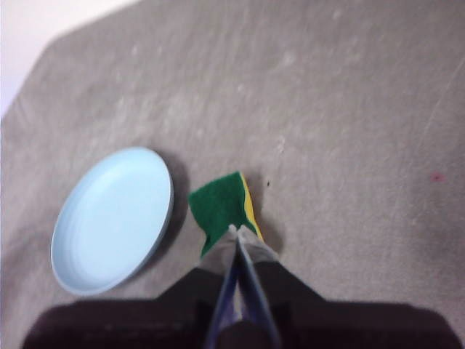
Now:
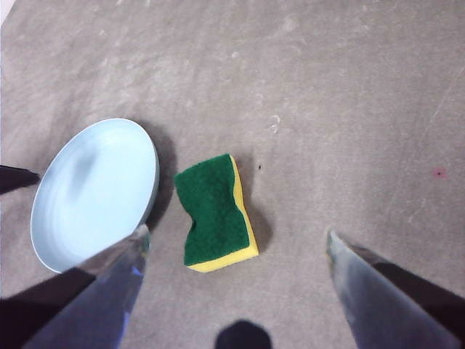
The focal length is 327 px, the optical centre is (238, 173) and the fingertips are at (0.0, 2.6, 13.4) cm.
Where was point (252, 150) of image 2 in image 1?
[260, 169]
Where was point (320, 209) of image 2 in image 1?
[328, 218]
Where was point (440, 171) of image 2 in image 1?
[438, 176]
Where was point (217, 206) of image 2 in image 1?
[229, 220]
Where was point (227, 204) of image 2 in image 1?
[239, 217]
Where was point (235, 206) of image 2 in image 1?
[247, 219]
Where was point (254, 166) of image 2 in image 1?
[263, 183]
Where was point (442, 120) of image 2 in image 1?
[435, 130]
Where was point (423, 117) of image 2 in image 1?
[417, 129]
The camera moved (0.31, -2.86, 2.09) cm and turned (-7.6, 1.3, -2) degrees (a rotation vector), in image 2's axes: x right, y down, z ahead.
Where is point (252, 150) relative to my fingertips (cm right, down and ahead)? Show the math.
Match in image 1: (260, 169)
Lens distortion: small
With the camera's turn undone = (260, 169) rotated by (7.6, -1.3, 2) degrees = (254, 126)
Disparity in y = 126 - 150 = -24 px
Pixels from centre = 126 - 173 = -47 px
Depth = (focal length * move down - pixels from centre * move ahead) / disparity = (327 * (-2.86) - (-47) * 2.09) / (-24) = (-935.22 - (-98.23)) / (-24) = -836.99 / (-24) = 34.9 cm
Right of the camera = (x - centre x) * depth / focal length = (252 - 238) * 34.9 / 327 = 1.5 cm
Down from the camera = (y - centre y) * depth / focal length = (150 - 173) * 34.9 / 327 = -2.5 cm
Offset = (right, down, depth) - fingertips = (1.5, -2.5, 34.9) - (0.0, 2.6, 13.4) = (1.5, -5.1, 21.5) cm
Is that point where the fingertips would close? no
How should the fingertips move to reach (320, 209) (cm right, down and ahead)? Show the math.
Match in image 1: (328, 218)
Lens distortion: small
With the camera's turn undone = (328, 218) rotated by (7.6, -1.3, 2) degrees = (318, 177)
Disparity in y = 177 - 209 = -32 px
Pixels from centre = 177 - 173 = 4 px
Depth = (focal length * move down - pixels from centre * move ahead) / disparity = (327 * (-2.86) - 4 * 2.09) / (-32) = (-935.22 - 8.36) / (-32) = -943.58 / (-32) = 29.5 cm
Right of the camera = (x - centre x) * depth / focal length = (320 - 238) * 29.5 / 327 = 7.4 cm
Down from the camera = (y - centre y) * depth / focal length = (209 - 173) * 29.5 / 327 = 3.2 cm
Offset = (right, down, depth) - fingertips = (7.4, 3.2, 29.5) - (0.0, 2.6, 13.4) = (7.4, 0.6, 16.1) cm
Is that point where the fingertips would close? no
